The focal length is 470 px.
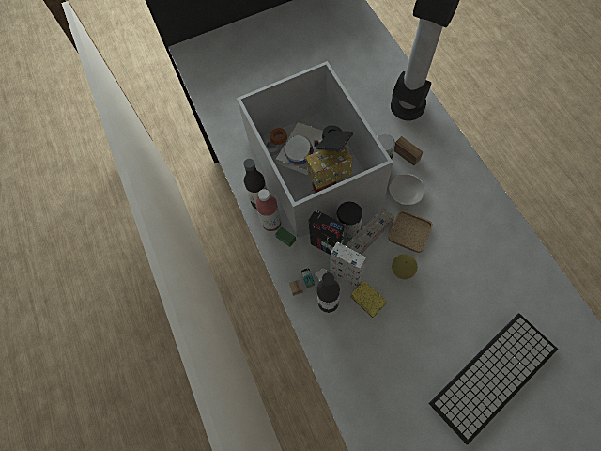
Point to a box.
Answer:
(346,264)

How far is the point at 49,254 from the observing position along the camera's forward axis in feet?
7.87

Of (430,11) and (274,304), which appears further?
(274,304)

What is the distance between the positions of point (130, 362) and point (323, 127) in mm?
1399

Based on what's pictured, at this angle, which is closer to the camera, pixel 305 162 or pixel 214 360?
pixel 214 360

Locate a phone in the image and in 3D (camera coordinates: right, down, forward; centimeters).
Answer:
(334,140), at (9.8, -24.2, 134.3)

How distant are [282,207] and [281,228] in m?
0.09

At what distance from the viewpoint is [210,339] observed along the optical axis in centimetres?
140.2

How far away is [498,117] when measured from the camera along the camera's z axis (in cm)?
257.7

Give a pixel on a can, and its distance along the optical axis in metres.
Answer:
(298, 149), 1.403 metres

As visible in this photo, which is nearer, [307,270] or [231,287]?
[307,270]

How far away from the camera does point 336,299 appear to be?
4.087ft

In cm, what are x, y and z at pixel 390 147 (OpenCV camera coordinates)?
(26.9, -23.2, 141.3)

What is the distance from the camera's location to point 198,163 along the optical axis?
2568 millimetres

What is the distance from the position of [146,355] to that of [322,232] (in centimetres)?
130.1

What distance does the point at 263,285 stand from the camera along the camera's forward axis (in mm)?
2270

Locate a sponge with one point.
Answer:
(368, 299)

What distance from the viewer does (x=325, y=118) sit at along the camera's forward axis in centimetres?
161.2

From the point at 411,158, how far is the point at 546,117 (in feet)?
4.89

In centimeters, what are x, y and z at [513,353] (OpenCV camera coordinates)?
(56.7, 34.2, 125.9)

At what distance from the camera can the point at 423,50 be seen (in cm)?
136.6
